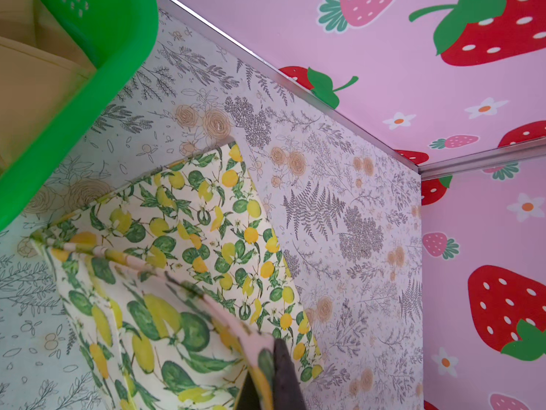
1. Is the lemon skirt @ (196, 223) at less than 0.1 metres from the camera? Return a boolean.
false
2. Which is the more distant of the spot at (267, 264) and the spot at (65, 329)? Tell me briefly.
Farther: the spot at (267, 264)
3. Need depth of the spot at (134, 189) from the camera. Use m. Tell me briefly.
0.258 metres, roughly.
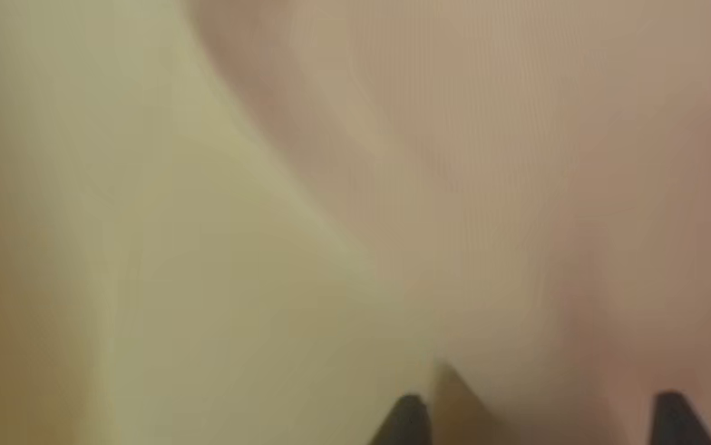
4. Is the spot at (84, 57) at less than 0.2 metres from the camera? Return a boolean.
true
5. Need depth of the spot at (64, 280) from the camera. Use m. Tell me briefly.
0.121 metres, roughly.
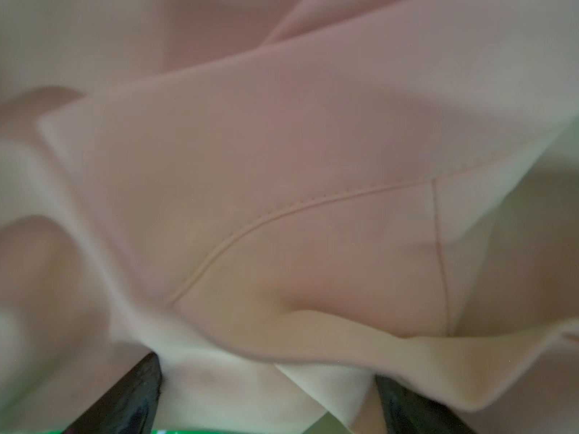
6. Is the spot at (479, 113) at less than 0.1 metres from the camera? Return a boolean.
true
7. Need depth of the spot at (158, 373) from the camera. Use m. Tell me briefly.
0.085 metres, roughly.
